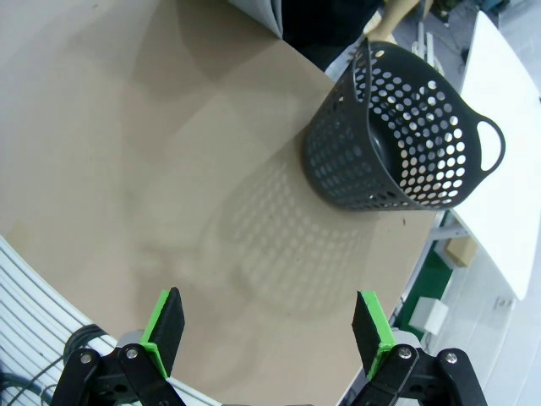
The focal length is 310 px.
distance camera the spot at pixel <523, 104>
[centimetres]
That's 99.8 centimetres.
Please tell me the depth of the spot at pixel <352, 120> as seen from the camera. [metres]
That's 0.322 metres.
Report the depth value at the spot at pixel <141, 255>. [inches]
16.0 inches from the camera.
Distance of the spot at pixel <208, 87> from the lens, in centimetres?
I'd say 47.6 centimetres.
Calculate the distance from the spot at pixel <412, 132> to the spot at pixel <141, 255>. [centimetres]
About 49.6 centimetres, straight-line.
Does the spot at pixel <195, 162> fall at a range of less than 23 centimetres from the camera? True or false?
False.
